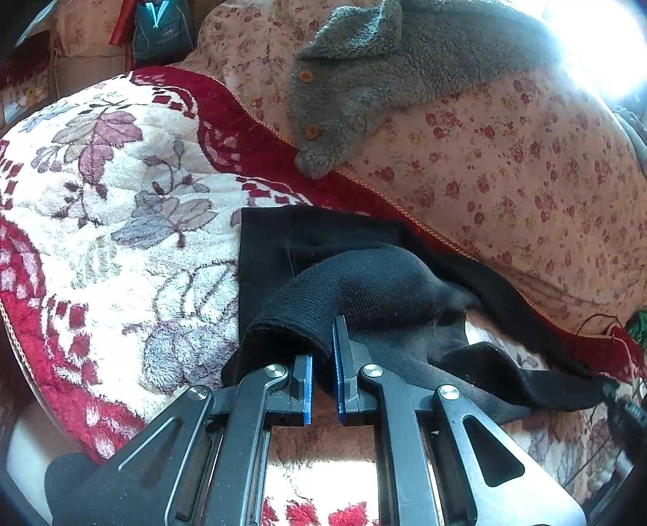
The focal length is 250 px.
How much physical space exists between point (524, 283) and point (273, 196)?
47.4 cm

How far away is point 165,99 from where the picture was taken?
28.3 centimetres

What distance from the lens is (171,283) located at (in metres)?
0.192

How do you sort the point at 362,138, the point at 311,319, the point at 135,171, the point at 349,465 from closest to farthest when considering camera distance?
1. the point at 311,319
2. the point at 349,465
3. the point at 135,171
4. the point at 362,138

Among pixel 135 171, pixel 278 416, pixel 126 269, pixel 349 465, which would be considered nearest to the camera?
pixel 278 416

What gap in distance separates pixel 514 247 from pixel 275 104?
20.31 inches

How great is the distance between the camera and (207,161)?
337 millimetres

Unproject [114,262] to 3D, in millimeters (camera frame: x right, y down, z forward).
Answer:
(-208, -2, 188)

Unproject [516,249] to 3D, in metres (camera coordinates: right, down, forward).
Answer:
(0.355, -0.027, 0.347)

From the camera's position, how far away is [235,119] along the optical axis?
37.9cm

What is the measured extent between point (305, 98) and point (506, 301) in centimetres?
45.1

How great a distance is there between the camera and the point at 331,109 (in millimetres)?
349

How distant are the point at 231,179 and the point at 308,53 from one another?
278 mm

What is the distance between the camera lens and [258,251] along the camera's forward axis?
223 mm

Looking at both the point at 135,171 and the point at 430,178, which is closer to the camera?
the point at 135,171

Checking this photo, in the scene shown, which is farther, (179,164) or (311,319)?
(179,164)

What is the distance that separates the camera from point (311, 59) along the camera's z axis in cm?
34.6

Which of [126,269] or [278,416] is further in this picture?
[126,269]

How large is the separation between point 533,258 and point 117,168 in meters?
0.682

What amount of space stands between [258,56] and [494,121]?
49.2 centimetres

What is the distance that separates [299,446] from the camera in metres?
0.138

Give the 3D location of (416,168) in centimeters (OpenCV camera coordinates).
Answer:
(15.9, -15.8, 36.9)

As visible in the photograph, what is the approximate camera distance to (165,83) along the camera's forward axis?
30.7 cm
